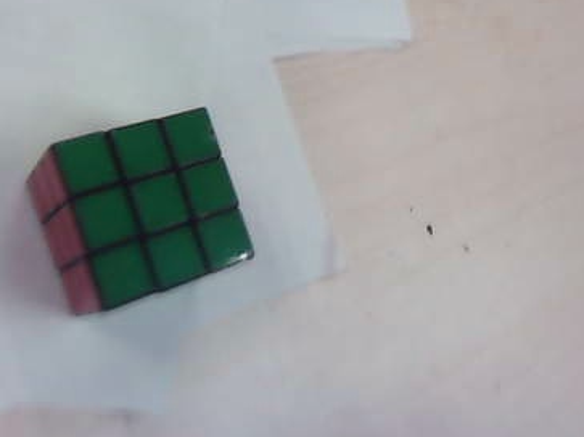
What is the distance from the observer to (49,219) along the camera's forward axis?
0.265 metres

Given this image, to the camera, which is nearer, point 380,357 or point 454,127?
point 380,357

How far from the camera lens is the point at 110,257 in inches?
9.17

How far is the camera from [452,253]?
36.9cm

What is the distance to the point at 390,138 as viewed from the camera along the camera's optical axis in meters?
0.362

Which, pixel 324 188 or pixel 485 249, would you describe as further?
pixel 485 249

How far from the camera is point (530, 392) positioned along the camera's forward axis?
1.241 ft

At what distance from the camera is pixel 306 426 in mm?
318

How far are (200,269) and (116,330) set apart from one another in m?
0.061

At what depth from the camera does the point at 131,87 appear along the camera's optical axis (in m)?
0.303

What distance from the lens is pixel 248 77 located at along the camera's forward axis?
12.98 inches

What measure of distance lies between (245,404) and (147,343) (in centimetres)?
5.0

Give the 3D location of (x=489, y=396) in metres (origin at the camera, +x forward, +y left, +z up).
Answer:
(0.366, -0.097, -0.087)

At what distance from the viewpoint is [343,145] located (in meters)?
0.349

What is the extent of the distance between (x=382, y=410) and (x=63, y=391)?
14.3 cm

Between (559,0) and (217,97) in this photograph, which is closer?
(217,97)

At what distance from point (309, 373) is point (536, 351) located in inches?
5.24

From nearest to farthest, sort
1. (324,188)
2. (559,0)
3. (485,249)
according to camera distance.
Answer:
1. (324,188)
2. (485,249)
3. (559,0)

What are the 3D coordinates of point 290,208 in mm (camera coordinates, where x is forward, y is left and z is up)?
(330, 1, 5)

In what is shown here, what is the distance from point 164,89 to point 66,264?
93 millimetres

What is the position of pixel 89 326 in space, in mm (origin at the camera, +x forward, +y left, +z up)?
(282, 79, -42)

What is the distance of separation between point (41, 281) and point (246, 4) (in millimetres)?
156

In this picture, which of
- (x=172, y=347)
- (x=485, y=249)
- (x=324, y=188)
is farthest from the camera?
(x=485, y=249)
